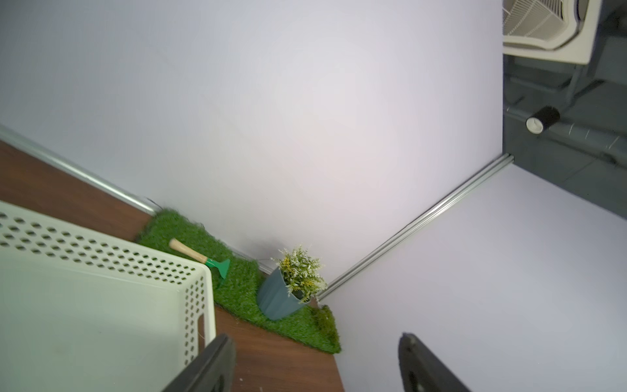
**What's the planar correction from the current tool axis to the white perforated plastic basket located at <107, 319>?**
Left 32.5 centimetres, then down 20.6 centimetres.

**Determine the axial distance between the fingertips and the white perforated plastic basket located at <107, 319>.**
17.6 centimetres.

